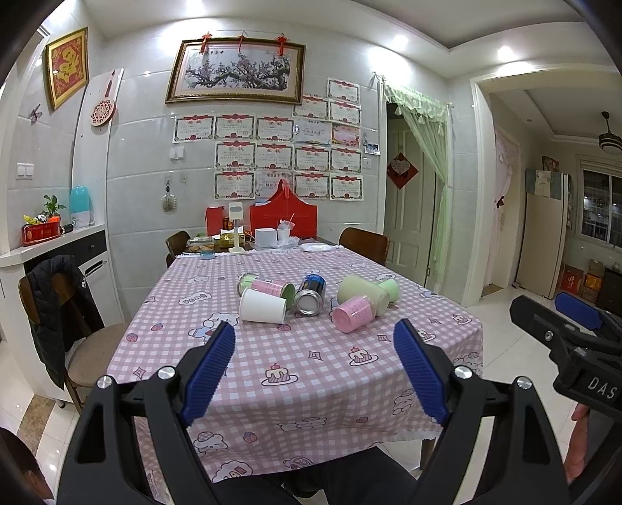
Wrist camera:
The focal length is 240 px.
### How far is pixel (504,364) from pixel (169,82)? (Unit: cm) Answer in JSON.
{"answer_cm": 306.8}

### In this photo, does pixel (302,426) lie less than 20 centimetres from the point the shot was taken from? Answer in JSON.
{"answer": false}

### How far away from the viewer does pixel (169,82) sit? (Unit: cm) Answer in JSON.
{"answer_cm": 108.5}

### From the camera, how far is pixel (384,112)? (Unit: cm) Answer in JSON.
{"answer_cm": 168.8}

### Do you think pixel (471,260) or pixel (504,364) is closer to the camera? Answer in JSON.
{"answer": "pixel (504,364)"}

